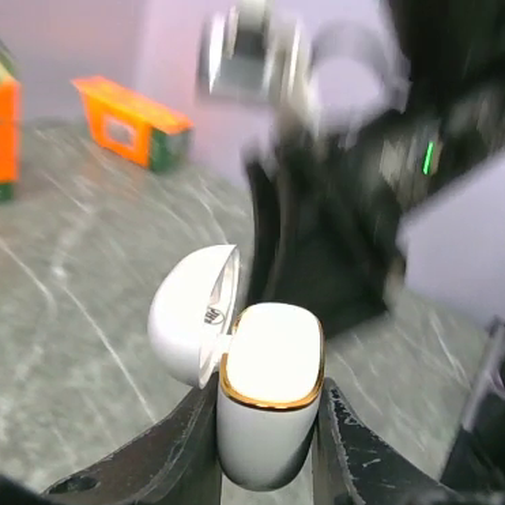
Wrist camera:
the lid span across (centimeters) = 1.8
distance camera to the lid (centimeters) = 11.5
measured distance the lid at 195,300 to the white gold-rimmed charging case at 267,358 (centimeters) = 2.0
